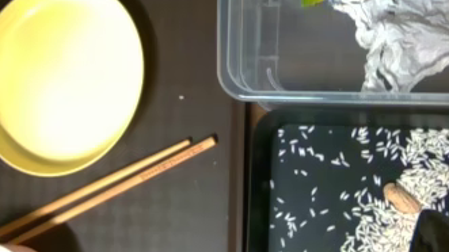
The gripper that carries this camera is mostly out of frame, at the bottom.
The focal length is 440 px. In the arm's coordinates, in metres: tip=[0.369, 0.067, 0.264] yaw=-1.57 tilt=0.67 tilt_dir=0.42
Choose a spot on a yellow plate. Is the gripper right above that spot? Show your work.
Yellow plate: at (59, 72)
Where the gripper would land: (297, 187)
Error right in the image ≈ -0.221 m
Error up in the image ≈ 0.105 m
Image right, in the arm's axes = (cos(yaw), sin(yaw)) = (cos(-1.57), sin(-1.57)) = (0.001, -1.000)
Image up, in the arm's axes = (-sin(yaw), cos(yaw)) = (1.000, 0.001)
Move = error right × image right + error up × image up = -0.221 × (0.001, -1.000) + 0.105 × (1.000, 0.001) = (0.105, 0.221) m
Goal = tip + move = (0.369, 0.067) + (0.105, 0.221) = (0.474, 0.288) m
Length of the move = √(0.105² + 0.221²) = 0.245 m
Lined up (within 0.02 m)? 0.245 ≥ 0.02, so no
